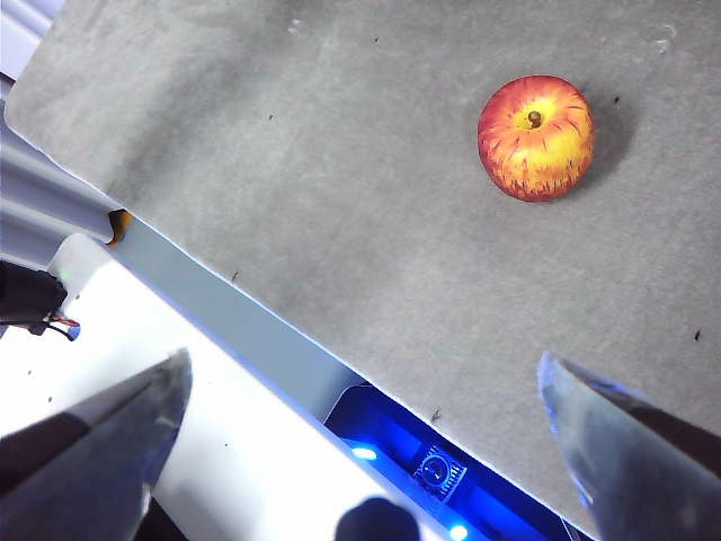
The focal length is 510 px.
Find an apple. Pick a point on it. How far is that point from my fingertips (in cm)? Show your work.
Where the fingertips would meet: pixel (369, 366), depth ~ 13.4 cm
Apple: pixel (537, 139), depth ~ 29.7 cm
Forward = object depth - fingertip depth = 29.7 - 13.4 = 16.3 cm
Right of the fingertips ~ 9.8 cm
Down from the fingertips ~ -10.2 cm
Distance = sqrt(forward**2 + right**2 + down**2) = sqrt(16.3**2 + 9.8**2 + (-10.2)**2) = 21.6 cm
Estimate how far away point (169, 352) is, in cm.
45.6
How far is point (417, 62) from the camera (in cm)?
43.2
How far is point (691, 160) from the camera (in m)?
0.319
